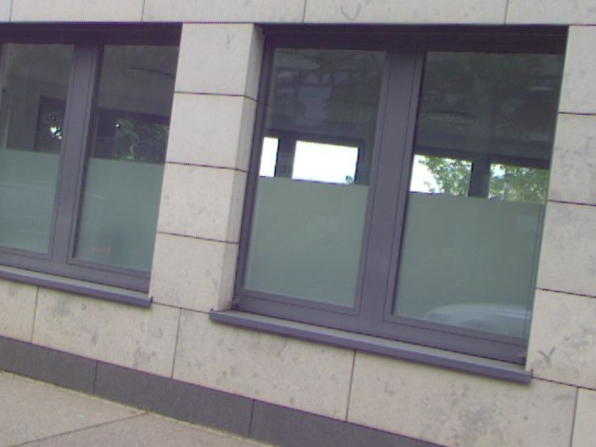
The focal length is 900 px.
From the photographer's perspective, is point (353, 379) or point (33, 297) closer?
point (353, 379)

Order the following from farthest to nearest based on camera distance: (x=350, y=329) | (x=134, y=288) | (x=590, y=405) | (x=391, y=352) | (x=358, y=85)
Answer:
(x=358, y=85), (x=134, y=288), (x=350, y=329), (x=391, y=352), (x=590, y=405)

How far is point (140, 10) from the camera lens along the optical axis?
6.76 meters

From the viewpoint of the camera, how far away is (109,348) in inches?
262

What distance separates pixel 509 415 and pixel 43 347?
11.7 ft

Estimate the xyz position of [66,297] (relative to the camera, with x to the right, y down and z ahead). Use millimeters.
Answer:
(-1801, 555, 6854)

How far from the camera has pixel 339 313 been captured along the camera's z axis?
614 centimetres

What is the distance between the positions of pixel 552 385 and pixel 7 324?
165 inches

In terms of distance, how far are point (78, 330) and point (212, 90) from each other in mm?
2057

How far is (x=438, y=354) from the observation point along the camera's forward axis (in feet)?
18.7

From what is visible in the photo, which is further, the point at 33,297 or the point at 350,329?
the point at 33,297

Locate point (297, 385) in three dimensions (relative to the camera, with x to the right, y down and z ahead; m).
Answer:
(-0.02, 1.03, 6.01)

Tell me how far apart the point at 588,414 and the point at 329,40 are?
9.32 feet

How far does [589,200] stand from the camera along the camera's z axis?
5367mm

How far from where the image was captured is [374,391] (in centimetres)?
580

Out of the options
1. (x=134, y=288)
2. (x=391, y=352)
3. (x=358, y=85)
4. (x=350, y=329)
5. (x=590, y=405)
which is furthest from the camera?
(x=358, y=85)

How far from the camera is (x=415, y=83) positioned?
19.8 feet

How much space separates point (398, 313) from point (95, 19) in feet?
10.5

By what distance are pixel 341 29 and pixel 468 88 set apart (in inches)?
112

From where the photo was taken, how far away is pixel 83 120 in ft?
23.5

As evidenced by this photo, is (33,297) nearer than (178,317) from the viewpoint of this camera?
No

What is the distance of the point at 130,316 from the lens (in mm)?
6611

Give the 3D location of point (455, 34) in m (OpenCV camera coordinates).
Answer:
(0.99, -1.16, 5.88)
